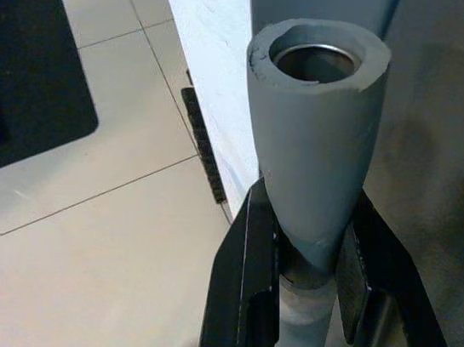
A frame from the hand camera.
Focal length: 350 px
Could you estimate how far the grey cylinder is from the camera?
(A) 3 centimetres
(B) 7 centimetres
B
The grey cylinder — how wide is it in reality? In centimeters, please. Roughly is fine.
2 centimetres
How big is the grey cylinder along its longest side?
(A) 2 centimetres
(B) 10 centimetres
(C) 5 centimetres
C
